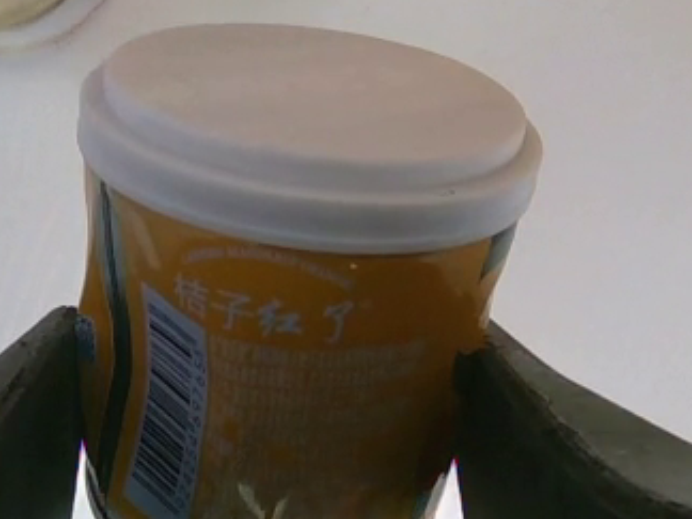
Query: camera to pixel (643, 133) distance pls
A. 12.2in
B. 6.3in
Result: A
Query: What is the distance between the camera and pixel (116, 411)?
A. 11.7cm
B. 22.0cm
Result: A
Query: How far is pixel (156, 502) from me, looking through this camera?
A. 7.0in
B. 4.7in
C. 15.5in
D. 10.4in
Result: B
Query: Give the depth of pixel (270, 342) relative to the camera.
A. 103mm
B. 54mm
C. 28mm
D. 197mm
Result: A
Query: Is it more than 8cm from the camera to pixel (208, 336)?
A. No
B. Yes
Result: B
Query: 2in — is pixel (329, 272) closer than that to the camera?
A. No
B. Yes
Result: A
